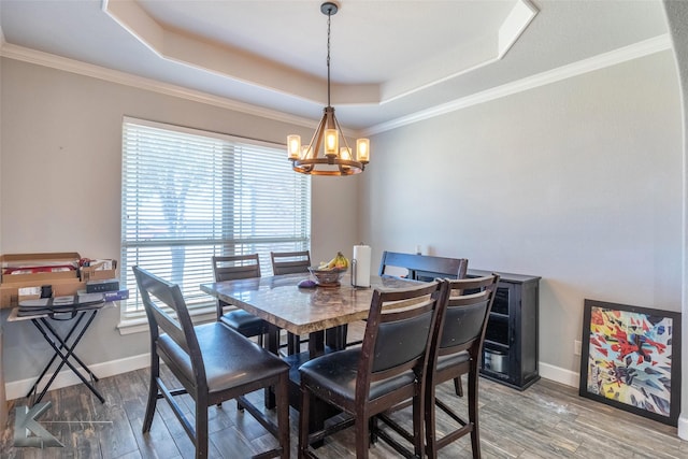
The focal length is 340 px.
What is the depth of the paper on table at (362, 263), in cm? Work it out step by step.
Edges: (361, 244), (360, 287)
True span: about 29.5 cm
Apparent span = sqrt((361 - 360)^2 + (287 - 244)^2) = 43 px
Depth = focal length * true span / apparent span = 340 * 29.5 / 43 = 233.3 cm
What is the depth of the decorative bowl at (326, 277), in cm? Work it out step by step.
Edges: (309, 271), (347, 271)
True span: about 25.7 cm
Apparent span = 347 - 309 = 38 px
Depth = focal length * true span / apparent span = 340 * 25.7 / 38 = 229.9 cm
